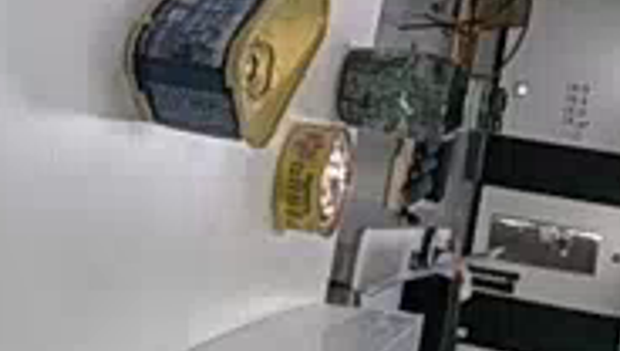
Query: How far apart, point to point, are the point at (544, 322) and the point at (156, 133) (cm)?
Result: roughly 917.8 cm
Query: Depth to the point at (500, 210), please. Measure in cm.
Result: roughly 887.2 cm
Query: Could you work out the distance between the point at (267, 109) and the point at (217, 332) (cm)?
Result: roughly 16.9 cm
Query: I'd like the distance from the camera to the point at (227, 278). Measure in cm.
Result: roughly 43.4 cm
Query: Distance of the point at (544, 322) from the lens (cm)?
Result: roughly 883.0 cm
